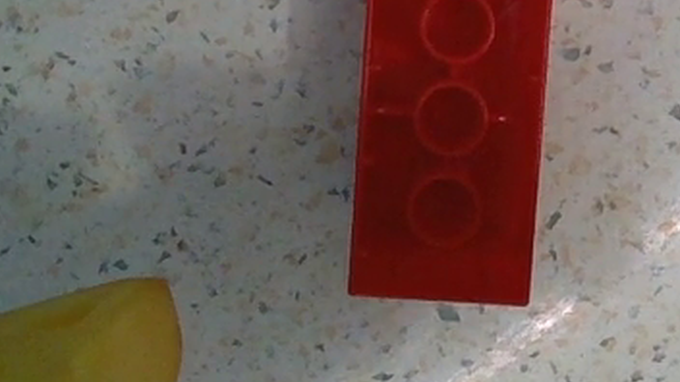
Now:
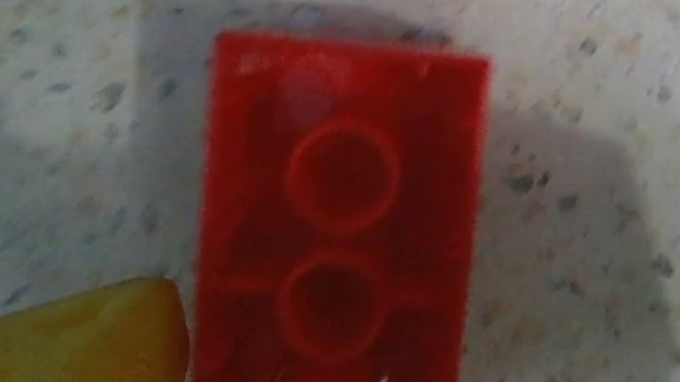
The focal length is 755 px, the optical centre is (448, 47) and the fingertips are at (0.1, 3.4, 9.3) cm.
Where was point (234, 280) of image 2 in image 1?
[382, 107]
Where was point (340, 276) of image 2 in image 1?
[456, 97]
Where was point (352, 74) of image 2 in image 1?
out of view
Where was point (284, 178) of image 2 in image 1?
[419, 26]
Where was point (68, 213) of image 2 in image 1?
[243, 84]
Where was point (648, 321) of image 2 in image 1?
[667, 154]
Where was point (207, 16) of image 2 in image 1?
out of view
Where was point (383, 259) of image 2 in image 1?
[485, 85]
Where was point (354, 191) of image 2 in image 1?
[464, 39]
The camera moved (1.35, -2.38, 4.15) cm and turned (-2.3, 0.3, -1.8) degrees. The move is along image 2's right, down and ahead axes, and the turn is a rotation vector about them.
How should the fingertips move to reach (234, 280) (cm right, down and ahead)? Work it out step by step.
Match in image 1: (382, 107)
Lens distortion: small
With the camera's turn undone = (382, 107) rotated by (2.3, -0.3, 1.8) degrees = (377, 74)
Parallax in y = 74 - 280 = -206 px
Pixels from centre = 74 - 47 = 27 px
Depth = (focal length * move down - pixels from centre * move ahead) / parallax = (755 * (-2.38) - 27 * 4.15) / (-206) = (-1796.9 - 112.05) / (-206) = -1908.95 / (-206) = 9.3 cm
Right of the camera = (x - centre x) * depth / focal length = (234 - 448) * 9.3 / 755 = -2.6 cm
Down from the camera = (y - centre y) * depth / focal length = (280 - 47) * 9.3 / 755 = 2.9 cm
From the fingertips = (right, down, depth) - fingertips = (-2.6, 2.9, 9.3) - (0.1, 3.4, 9.3) = (-2.7, -0.5, 0.0) cm
Between the fingers? maybe
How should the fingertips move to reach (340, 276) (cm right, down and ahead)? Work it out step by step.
Match in image 1: (456, 97)
Lens distortion: small
With the camera's turn undone = (456, 97) rotated by (2.3, -0.3, 1.8) degrees = (451, 67)
Parallax in y = 67 - 276 = -209 px
Pixels from centre = 67 - 47 = 20 px
Depth = (focal length * move down - pixels from centre * move ahead) / parallax = (755 * (-2.38) - 20 * 4.15) / (-209) = (-1796.9 - 83) / (-209) = -1879.9 / (-209) = 9.0 cm
Right of the camera = (x - centre x) * depth / focal length = (340 - 448) * 9.0 / 755 = -1.3 cm
Down from the camera = (y - centre y) * depth / focal length = (276 - 47) * 9.0 / 755 = 2.7 cm
From the fingertips = (right, down, depth) - fingertips = (-1.3, 2.7, 9.0) - (0.1, 3.4, 9.3) = (-1.4, -0.7, -0.3) cm
Between the fingers? yes
